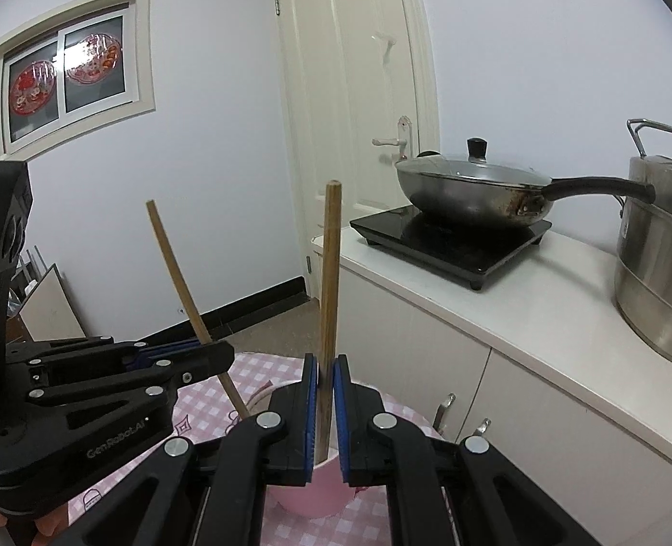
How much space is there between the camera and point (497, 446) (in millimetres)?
322

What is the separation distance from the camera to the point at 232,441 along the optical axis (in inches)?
2.60

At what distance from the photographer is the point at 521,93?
20.54 inches

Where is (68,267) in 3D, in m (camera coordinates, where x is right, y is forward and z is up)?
(-1.356, 1.059, 0.052)

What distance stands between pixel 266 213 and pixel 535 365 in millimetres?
1574

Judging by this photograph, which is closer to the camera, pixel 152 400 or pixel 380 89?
pixel 152 400

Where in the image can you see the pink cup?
[309, 491]

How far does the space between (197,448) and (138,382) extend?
48 mm

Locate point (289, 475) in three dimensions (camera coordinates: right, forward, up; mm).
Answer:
(-12, 64, -52)

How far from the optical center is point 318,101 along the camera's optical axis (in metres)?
1.198

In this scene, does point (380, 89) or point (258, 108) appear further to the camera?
point (258, 108)

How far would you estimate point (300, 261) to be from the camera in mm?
1876

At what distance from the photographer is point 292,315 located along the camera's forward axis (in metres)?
1.744

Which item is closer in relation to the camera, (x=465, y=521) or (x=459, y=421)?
(x=465, y=521)

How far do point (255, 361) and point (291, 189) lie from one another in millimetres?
1432

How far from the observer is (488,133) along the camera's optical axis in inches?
25.67

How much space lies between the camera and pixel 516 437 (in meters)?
0.290

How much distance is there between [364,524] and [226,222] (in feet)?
5.103
